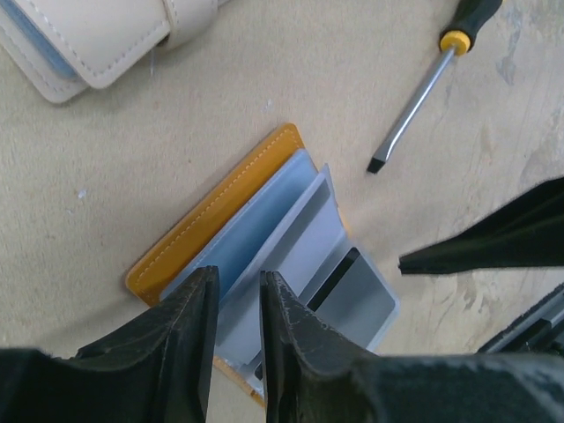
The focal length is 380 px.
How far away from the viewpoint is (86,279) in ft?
0.465

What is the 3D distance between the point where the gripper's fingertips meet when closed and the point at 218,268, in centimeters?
1.5

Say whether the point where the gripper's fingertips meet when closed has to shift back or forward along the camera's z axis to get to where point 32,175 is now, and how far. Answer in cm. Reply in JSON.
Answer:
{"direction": "back", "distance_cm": 2.2}

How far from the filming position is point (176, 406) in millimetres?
72

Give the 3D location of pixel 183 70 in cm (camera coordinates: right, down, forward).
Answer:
(-4.0, -5.7, 15.2)

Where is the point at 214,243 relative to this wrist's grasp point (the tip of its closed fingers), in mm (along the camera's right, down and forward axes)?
(-11, -12, 10)

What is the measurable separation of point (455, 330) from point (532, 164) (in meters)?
0.174

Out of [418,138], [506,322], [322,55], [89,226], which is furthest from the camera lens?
[506,322]

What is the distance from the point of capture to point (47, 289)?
0.134m

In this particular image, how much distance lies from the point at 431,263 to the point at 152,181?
0.406 ft

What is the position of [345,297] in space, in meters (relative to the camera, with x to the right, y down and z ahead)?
(0.035, 0.047, 0.210)

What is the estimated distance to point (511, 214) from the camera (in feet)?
0.562

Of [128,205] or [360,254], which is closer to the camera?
[128,205]

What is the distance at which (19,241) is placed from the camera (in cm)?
12.6

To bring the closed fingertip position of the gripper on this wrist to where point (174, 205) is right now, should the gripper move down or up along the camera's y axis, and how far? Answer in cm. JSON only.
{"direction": "up", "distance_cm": 2.8}

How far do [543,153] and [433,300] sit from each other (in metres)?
0.199

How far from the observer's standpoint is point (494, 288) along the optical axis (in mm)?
362

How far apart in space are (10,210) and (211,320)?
7.9cm

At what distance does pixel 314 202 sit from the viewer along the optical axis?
0.568ft

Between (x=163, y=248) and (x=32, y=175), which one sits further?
(x=163, y=248)

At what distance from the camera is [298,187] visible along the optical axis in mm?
181

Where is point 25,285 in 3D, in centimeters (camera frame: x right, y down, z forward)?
(-9.2, 2.6, 12.9)

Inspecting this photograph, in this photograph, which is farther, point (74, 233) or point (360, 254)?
point (360, 254)

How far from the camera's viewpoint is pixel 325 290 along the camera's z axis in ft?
0.663

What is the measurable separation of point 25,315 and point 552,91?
0.442 meters

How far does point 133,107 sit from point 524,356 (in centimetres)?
14.3

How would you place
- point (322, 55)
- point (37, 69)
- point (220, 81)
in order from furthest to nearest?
point (322, 55) > point (220, 81) > point (37, 69)
